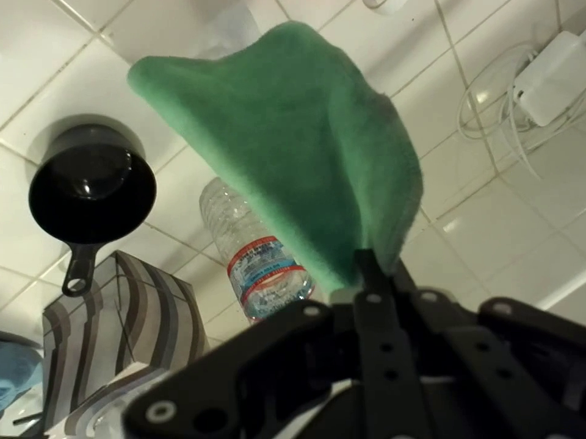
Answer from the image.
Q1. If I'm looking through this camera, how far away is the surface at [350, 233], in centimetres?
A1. about 16.2 cm

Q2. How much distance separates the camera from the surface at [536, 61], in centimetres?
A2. about 49.4 cm

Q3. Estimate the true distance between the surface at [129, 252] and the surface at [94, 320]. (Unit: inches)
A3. about 3.2 in

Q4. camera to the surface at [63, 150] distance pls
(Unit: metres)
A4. about 0.322 m

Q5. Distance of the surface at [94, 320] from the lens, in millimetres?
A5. about 408 mm

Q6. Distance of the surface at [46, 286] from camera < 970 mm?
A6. yes

